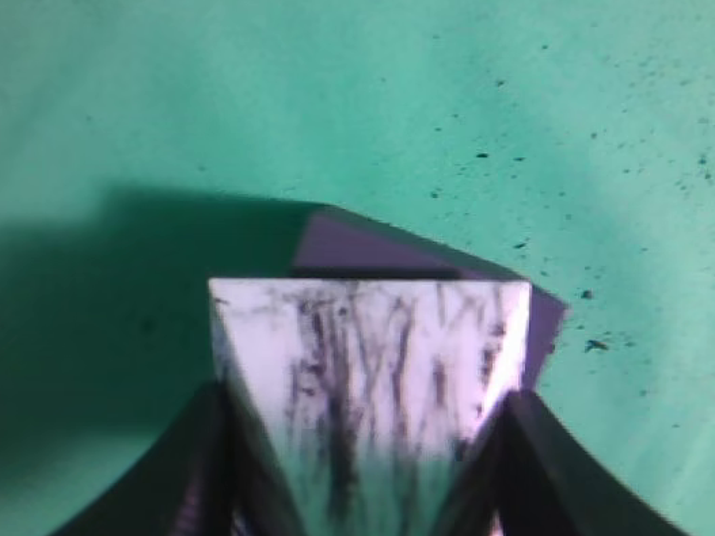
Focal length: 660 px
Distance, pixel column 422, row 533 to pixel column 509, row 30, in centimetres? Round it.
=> 15 cm
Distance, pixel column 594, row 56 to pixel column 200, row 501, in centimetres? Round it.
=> 17 cm
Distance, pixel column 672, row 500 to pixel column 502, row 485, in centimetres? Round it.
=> 13 cm
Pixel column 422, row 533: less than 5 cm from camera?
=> No
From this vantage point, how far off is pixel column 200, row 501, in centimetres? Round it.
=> 9 cm
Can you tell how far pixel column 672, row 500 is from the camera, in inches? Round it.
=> 8 in
